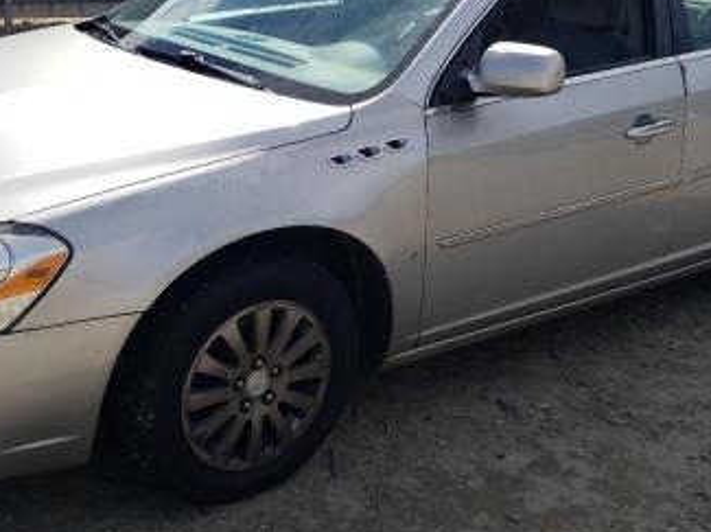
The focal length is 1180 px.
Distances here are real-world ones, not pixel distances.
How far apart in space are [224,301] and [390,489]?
0.84 metres

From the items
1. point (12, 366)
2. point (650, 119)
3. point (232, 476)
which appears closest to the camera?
point (12, 366)

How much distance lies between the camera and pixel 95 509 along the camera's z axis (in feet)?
10.7

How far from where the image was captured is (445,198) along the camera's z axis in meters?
3.46

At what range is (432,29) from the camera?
139 inches

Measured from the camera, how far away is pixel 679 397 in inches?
164

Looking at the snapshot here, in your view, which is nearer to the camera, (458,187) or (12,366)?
(12,366)

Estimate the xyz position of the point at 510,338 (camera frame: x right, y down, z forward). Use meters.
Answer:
(0.59, 0.27, 4.53)

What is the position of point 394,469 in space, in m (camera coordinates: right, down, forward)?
(0.12, 0.61, 3.57)

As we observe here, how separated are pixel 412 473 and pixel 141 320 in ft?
3.51

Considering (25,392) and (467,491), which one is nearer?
(25,392)

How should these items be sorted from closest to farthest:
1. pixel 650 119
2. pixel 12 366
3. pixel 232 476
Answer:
pixel 12 366 → pixel 232 476 → pixel 650 119

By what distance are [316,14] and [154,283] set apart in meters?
1.30

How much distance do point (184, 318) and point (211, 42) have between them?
47.0 inches

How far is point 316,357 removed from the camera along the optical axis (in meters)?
3.29

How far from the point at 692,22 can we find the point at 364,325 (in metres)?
1.74

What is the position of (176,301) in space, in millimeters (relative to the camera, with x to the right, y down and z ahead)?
(-450, 87, 2957)

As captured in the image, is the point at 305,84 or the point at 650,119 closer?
the point at 305,84

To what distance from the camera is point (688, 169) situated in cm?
423

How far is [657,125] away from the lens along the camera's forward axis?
4.05 metres

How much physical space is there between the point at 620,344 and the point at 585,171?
3.16 feet

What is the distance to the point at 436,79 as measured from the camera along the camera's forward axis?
3.45 m

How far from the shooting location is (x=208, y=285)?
2.99 m
